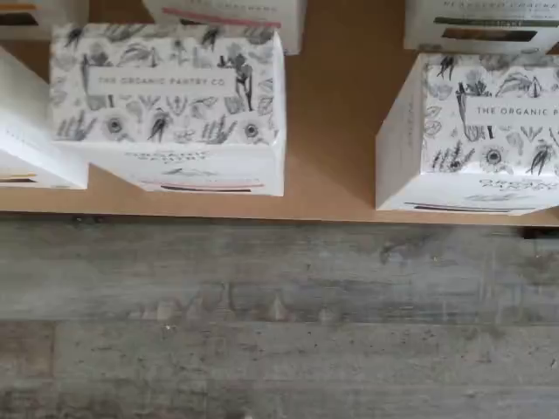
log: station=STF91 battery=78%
For this image, is the surface at <436, 271> less than 80cm away from the camera?
yes
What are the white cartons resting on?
The white cartons are resting on a flat brown surface.
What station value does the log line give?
STF91
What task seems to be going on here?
Possibly picking or stocking packaged cartons
Estimate how far the pink-striped neighbour at <167, 105> lies from the surface at <377, 231> in the physical scene. Round it.
30cm
depth of the pink-striped neighbour at <167, 105>
Round it.
27cm
Measure the surface at <458, 310> to the surface at <92, 317>, straight line. Round it.
36cm
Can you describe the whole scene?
Several white cartons stand on a flat brown surface, and some have black plant drawings on their tops. Below the edge of that surface is a grey, wood-look plank floor.
